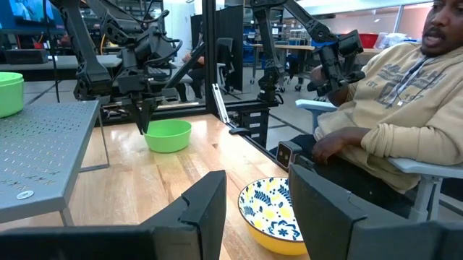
When the beige hoodie is dragged toward the photo's centre, which side of it leads, left or right?
Answer:
left
Pulling the beige hoodie to centre it in the picture: is the trailing edge its right or left side?
Answer:
right
